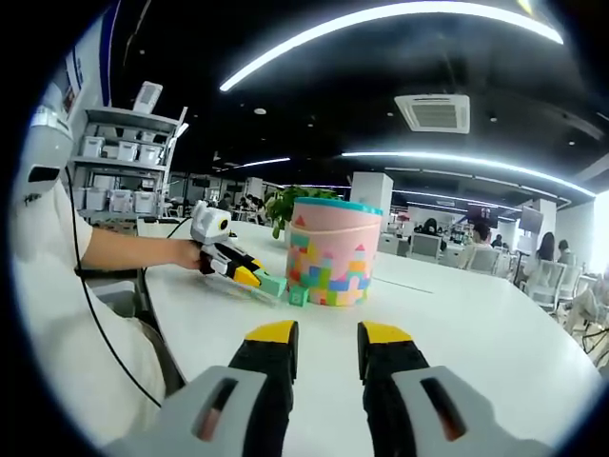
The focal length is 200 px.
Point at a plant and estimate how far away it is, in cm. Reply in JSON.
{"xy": [280, 202], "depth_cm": 84.7}
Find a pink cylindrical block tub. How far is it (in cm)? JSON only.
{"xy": [335, 232], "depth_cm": 36.1}
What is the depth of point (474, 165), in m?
3.432
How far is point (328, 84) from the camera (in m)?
2.186
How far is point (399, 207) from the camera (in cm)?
553.8
